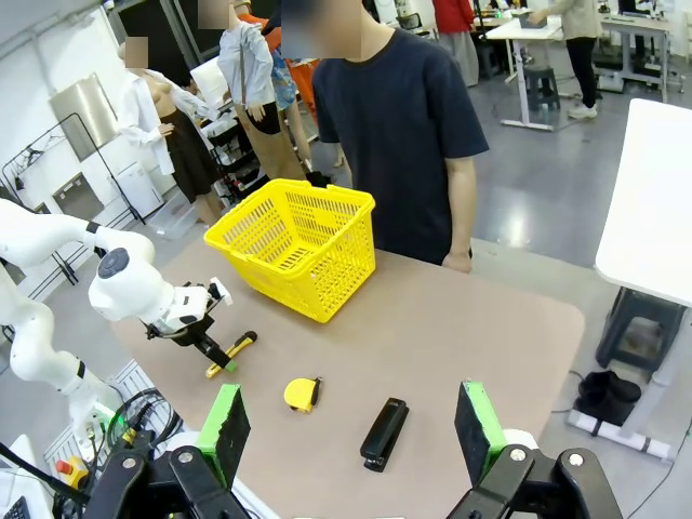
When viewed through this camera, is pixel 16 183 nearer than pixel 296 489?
No

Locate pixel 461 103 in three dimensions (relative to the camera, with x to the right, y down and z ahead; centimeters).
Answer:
(24.4, -34.0, 72.3)

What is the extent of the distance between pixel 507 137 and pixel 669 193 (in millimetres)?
2432

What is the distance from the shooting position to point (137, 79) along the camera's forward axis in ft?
6.872

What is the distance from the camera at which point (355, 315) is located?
864mm

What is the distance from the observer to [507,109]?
10.412 ft

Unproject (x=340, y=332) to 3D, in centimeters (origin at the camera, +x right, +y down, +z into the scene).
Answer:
(0.0, 13.1, 84.6)

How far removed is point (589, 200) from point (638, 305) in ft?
4.048

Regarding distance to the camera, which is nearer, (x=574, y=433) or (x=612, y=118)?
(x=574, y=433)

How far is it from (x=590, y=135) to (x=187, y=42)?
3701 millimetres

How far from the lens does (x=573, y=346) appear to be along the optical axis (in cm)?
58.2

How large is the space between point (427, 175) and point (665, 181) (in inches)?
23.77

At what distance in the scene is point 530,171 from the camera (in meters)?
2.443

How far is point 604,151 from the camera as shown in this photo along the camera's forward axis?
2.274m

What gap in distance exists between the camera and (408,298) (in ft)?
2.718

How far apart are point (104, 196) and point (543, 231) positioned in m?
4.116

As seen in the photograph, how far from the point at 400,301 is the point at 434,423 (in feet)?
0.971

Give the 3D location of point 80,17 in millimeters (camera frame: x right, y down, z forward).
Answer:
(-2710, -2652, 2832)

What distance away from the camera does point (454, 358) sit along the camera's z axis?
26.79 inches

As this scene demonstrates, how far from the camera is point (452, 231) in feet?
3.058

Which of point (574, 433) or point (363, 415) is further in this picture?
point (574, 433)

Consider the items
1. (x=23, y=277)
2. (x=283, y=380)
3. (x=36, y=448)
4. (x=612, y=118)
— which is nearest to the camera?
(x=283, y=380)

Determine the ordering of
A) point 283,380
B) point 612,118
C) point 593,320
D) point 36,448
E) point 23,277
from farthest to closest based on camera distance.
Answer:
point 23,277 > point 612,118 > point 36,448 > point 593,320 > point 283,380
